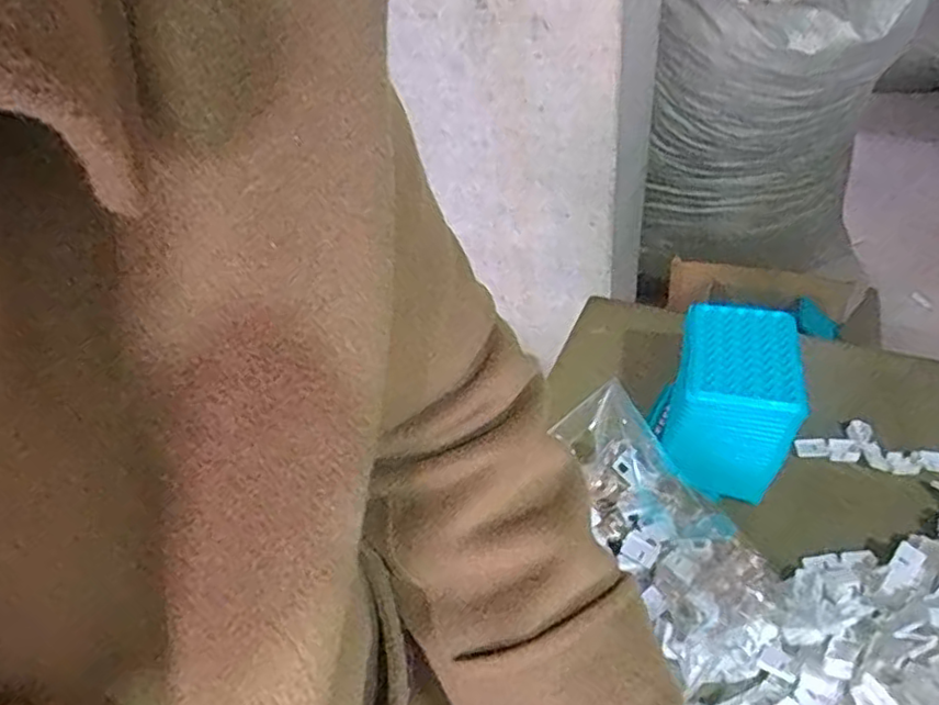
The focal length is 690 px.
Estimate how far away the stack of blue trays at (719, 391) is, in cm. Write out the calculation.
Opposite edges: (736, 305), (737, 500)
Real size ~ 17.5 cm
Size in pixels = sqrt((737 - 736)**2 + (500 - 305)**2) = 195 px
Depth = focal length * real size / size in pixels = 690 * 17.5 / 195 = 61.9 cm
